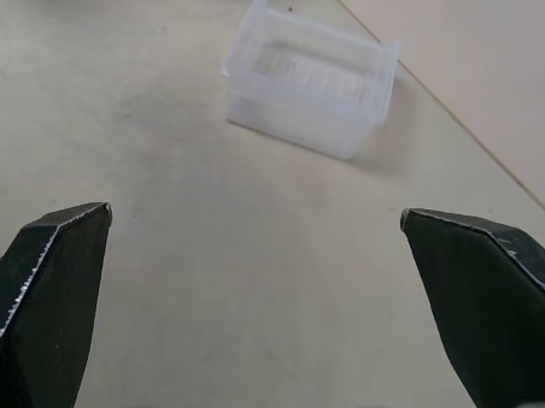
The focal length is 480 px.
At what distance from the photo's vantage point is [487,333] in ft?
0.260

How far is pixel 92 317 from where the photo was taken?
8.8 centimetres

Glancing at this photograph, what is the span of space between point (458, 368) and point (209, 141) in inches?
7.78

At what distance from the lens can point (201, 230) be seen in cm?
22.6

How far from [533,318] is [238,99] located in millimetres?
217

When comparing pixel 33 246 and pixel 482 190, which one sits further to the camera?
pixel 482 190

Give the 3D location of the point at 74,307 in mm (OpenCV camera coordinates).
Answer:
(-32, 17, 76)

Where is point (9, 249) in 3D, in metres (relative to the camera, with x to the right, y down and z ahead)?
(-0.039, 0.007, 0.068)

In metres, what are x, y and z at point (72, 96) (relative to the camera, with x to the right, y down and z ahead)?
(-0.113, -0.061, 0.257)

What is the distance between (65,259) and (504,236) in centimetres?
6.9

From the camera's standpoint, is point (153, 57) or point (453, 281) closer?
point (453, 281)

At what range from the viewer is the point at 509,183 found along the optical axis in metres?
0.296

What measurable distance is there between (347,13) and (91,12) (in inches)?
7.51

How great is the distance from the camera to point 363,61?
1.050 feet

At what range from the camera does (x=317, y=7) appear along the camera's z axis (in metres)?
0.363

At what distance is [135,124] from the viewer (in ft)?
0.842

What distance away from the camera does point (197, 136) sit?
263 mm

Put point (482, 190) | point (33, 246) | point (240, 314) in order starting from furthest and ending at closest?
point (482, 190), point (240, 314), point (33, 246)

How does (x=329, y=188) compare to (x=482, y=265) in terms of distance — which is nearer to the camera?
(x=482, y=265)

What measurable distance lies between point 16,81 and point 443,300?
0.835ft

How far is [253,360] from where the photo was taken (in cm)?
18.8

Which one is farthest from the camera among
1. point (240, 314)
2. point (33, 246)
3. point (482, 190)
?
point (482, 190)
